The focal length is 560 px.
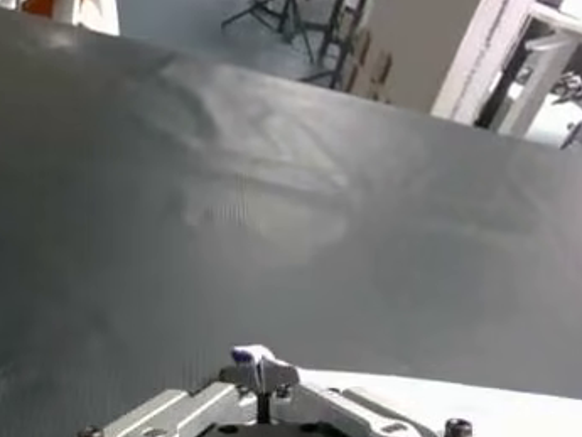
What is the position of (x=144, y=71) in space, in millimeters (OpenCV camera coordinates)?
(-120, -119, 446)

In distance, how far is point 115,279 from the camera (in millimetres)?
256

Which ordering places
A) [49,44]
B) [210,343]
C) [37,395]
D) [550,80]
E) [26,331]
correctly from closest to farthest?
[37,395]
[26,331]
[210,343]
[49,44]
[550,80]

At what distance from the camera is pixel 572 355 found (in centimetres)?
31.9

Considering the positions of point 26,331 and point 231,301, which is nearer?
point 26,331

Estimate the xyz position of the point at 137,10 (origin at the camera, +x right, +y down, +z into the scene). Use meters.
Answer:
(-0.836, -1.120, 2.970)

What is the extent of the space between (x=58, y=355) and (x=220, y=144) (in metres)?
0.211

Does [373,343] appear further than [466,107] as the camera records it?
No

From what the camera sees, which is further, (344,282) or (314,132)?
(314,132)

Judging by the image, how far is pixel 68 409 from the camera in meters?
0.195

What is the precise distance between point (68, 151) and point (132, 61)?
0.513ft

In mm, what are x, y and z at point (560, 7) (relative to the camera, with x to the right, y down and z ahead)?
(613, -481, 1351)

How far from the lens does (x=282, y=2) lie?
11.736 feet

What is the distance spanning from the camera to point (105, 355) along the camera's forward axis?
220 mm

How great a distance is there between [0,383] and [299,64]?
116.23 inches

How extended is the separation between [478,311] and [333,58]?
308.9cm

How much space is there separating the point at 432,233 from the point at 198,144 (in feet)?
0.553

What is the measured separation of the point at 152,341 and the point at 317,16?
3632 mm

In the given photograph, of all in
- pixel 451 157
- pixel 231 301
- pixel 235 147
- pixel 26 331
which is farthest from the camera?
pixel 451 157

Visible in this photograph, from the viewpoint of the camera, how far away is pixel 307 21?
3.602 meters

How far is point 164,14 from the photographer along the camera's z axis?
119.85 inches

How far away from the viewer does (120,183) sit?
1.043 feet

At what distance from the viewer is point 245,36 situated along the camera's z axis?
3.146 metres
